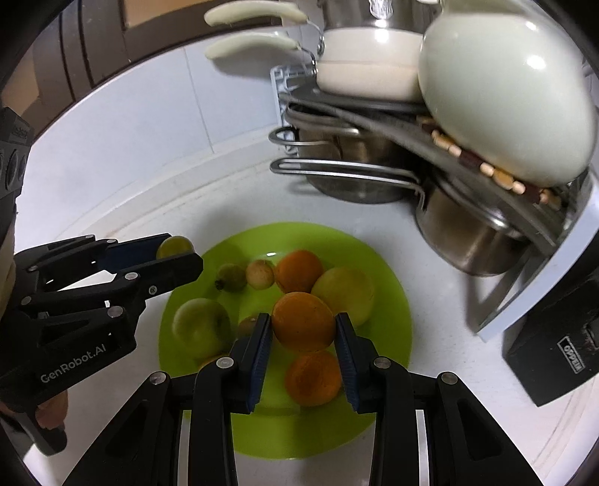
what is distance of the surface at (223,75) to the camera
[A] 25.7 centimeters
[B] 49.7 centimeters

[A]

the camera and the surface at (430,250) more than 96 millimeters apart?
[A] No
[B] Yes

[B]

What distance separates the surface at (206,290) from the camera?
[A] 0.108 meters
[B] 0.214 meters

[B]

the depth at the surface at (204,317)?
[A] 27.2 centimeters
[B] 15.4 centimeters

[B]

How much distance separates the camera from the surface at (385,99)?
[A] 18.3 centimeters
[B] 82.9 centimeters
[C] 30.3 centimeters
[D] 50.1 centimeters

[A]

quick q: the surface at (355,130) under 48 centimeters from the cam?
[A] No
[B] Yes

[B]

